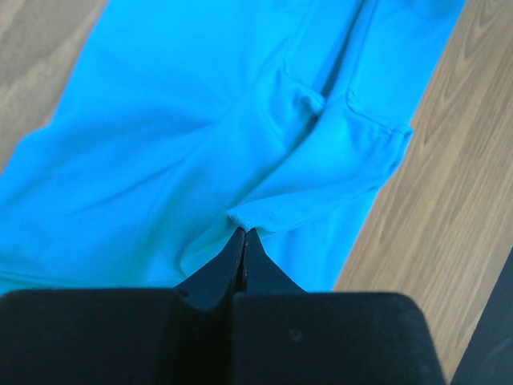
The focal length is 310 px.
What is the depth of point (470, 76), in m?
0.296
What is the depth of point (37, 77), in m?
0.169
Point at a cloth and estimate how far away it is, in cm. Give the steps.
Position in the image: (211, 118)
Edge pixels: (18, 146), (406, 146)
Size in the image = 406 - 18 = 388 px
Physical size ≈ 26.6 cm
Distance from the camera = focal length · physical size / size in the image = 310 · 26.6 / 388 = 21.3 cm
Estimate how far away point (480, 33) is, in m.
0.293
